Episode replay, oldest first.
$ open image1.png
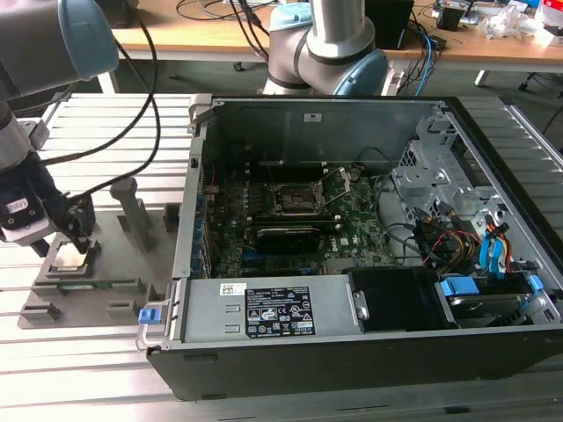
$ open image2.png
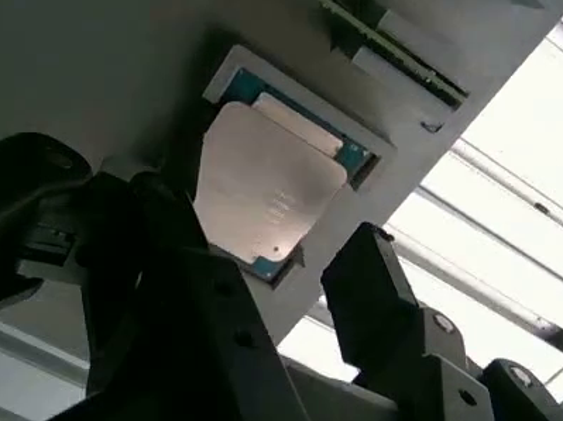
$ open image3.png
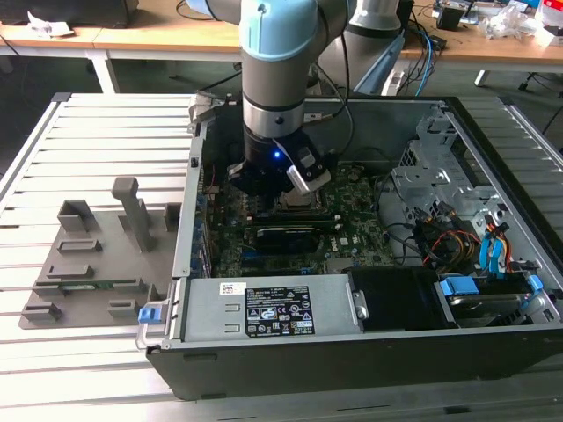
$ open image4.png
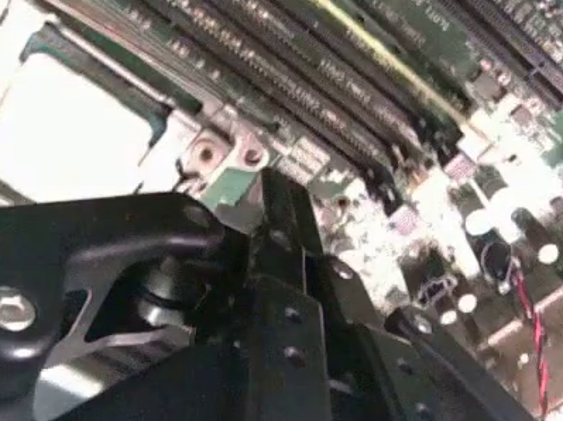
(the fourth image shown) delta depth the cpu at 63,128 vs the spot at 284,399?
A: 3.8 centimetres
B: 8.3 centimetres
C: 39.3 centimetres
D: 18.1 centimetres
B
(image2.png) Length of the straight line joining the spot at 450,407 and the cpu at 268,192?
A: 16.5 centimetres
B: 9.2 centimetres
B
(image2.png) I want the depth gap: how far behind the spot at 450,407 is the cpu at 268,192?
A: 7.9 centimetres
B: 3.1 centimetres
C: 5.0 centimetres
A
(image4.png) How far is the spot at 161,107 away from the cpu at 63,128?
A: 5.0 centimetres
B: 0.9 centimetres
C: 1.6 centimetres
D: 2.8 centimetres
D
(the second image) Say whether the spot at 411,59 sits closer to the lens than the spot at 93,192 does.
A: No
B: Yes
A
